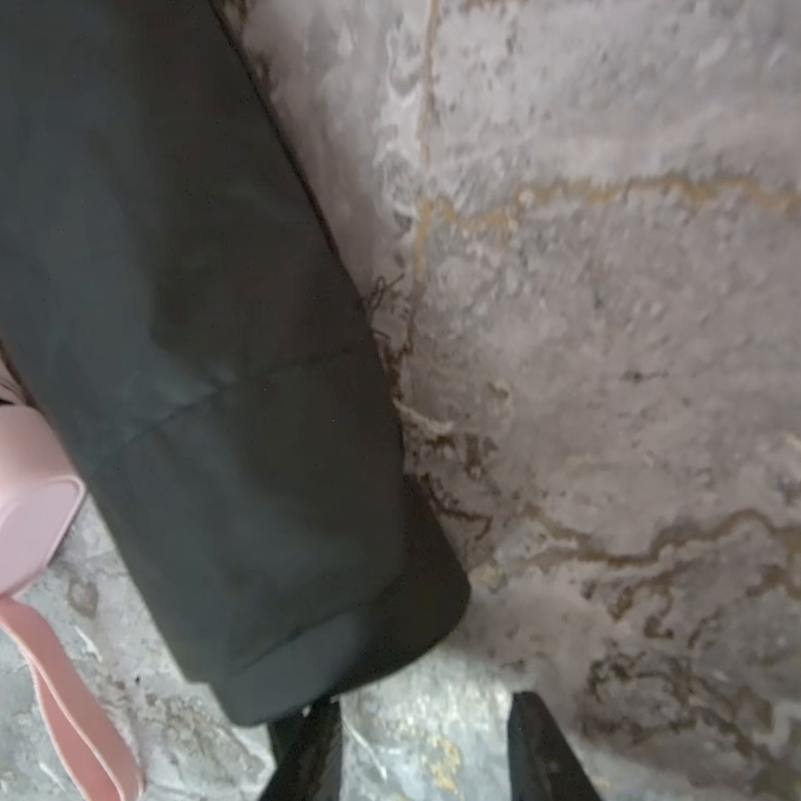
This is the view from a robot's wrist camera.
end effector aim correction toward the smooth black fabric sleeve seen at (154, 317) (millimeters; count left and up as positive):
45, 62
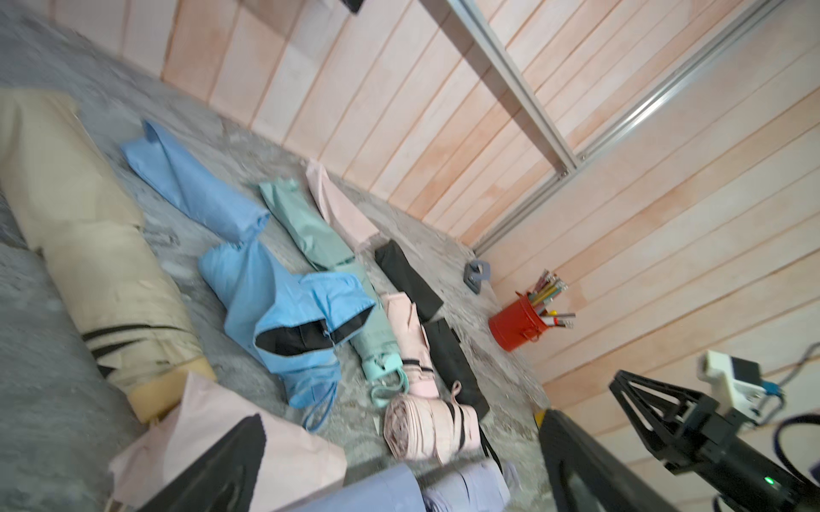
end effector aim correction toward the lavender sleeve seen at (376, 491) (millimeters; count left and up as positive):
24, -210
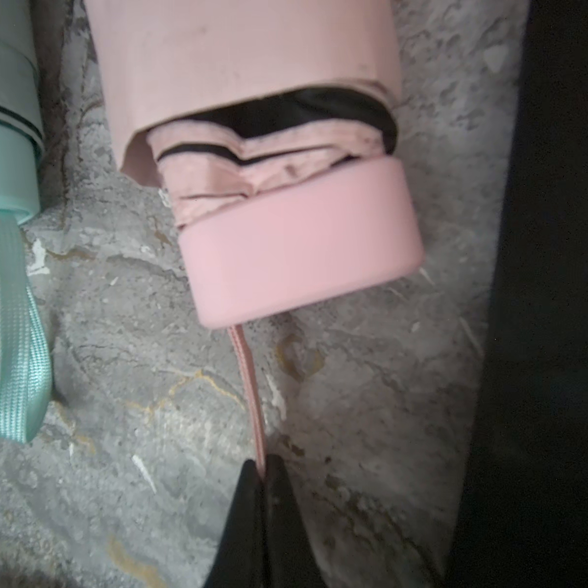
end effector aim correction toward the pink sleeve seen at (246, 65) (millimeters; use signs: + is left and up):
5, 96
